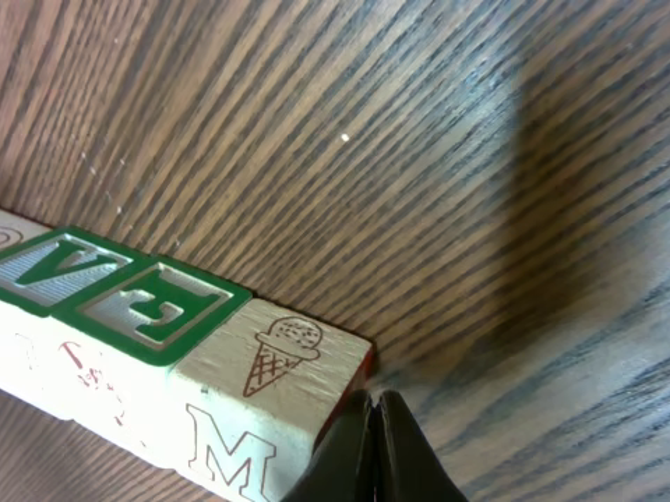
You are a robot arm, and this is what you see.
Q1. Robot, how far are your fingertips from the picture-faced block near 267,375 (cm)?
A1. 2.4 cm from the fingertips.

